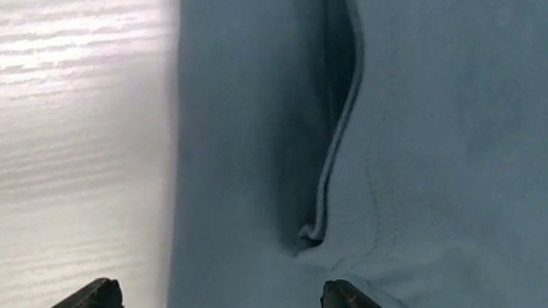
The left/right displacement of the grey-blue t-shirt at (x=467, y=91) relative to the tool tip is 8.4 cm to the right.
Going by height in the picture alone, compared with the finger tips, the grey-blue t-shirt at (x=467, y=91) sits higher.
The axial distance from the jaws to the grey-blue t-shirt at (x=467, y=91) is 7.6 cm.
